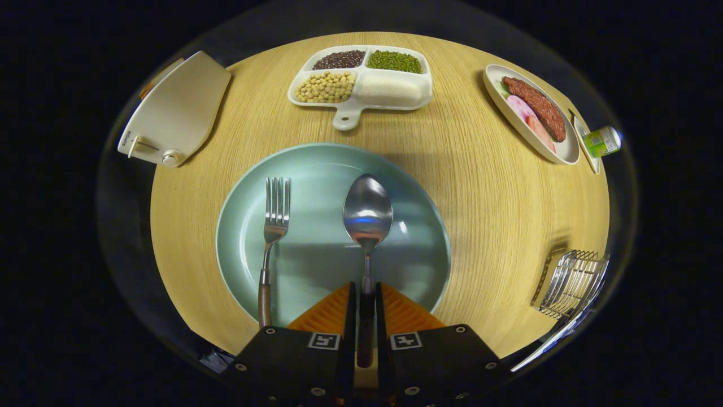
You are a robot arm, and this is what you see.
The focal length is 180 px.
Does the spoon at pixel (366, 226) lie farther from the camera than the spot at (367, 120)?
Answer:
no
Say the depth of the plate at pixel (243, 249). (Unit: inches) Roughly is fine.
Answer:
approximately 6 inches
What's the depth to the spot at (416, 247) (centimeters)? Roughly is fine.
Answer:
approximately 15 centimeters
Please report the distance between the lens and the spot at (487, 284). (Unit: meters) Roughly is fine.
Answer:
approximately 0.15 meters
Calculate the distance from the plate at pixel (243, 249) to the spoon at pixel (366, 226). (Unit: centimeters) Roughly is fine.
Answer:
approximately 13 centimeters
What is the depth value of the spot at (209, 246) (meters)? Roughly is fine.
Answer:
approximately 0.17 meters
